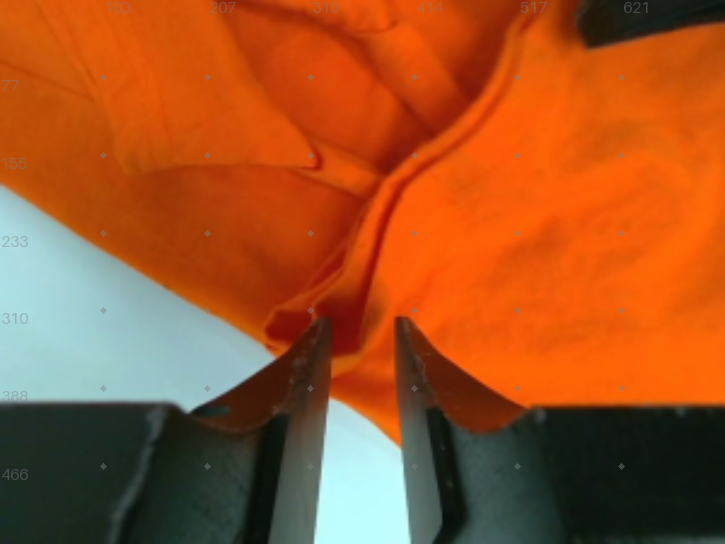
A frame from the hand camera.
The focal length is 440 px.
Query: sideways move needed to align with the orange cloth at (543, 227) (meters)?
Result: right 0.071 m
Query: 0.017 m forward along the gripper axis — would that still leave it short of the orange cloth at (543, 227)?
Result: yep
